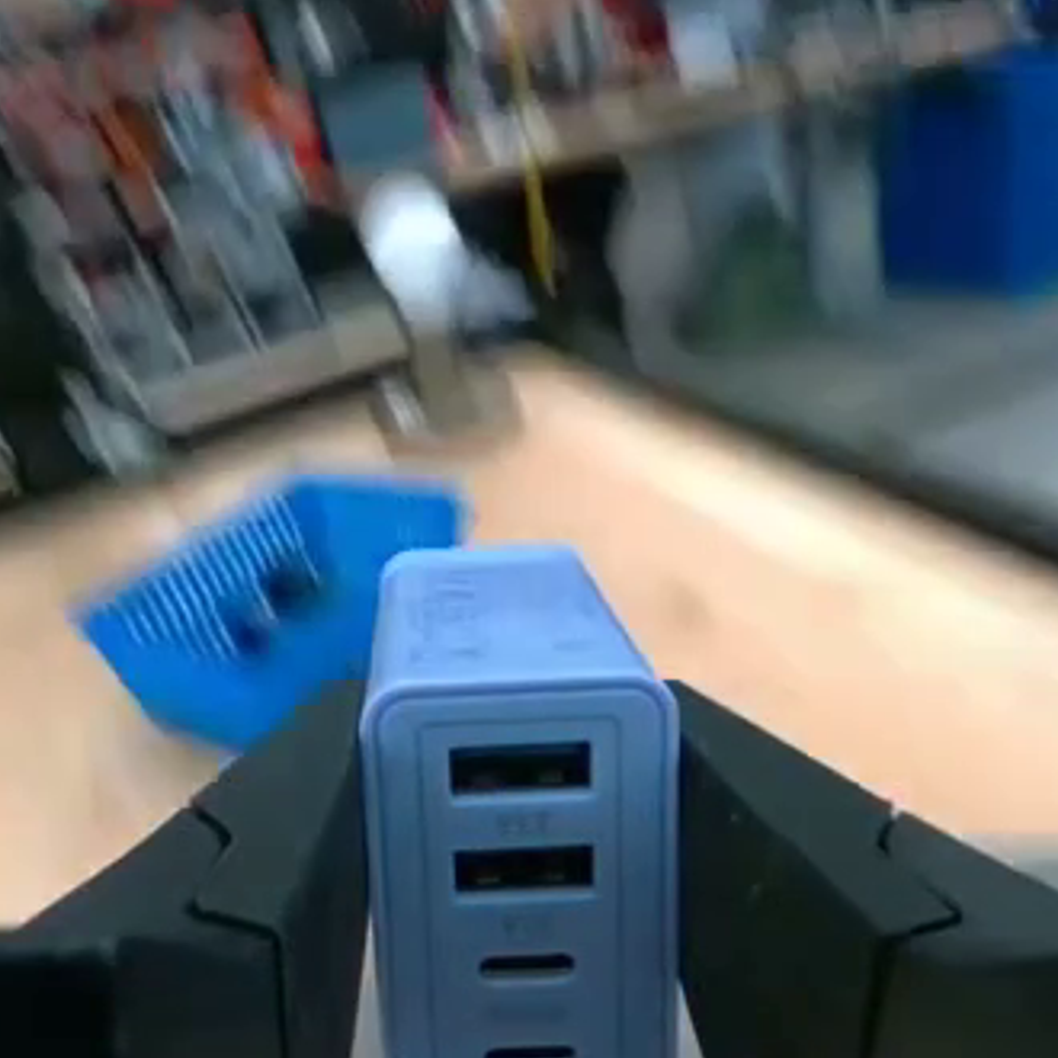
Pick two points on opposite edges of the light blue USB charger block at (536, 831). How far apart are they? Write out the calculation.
Actual span ≈ 2.5 cm
Edge pixels: (370, 831), (674, 831)
Span in the image = 674 - 370 = 304 px
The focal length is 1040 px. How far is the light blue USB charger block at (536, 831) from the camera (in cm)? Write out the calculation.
Distance = focal length × actual span / span in the image = 1040 × 2.5 / 304 = 8.6 cm
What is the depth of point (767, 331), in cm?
291.9
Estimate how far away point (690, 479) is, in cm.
56.3
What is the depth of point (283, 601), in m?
0.493
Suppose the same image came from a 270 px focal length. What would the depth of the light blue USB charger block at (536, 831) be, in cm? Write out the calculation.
Distance = focal length × actual span / span in the image = 270 × 2.5 / 304 = 2.2 cm
